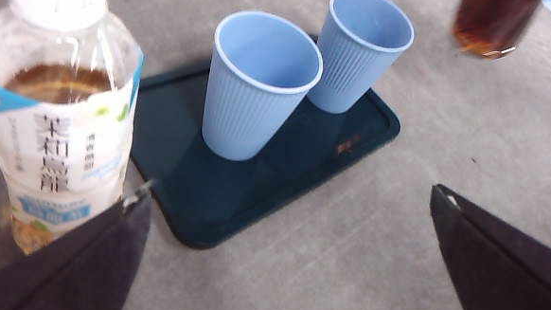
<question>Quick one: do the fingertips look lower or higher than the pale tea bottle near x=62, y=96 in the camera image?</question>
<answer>lower</answer>
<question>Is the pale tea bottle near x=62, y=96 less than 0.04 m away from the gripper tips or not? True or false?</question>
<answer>false</answer>
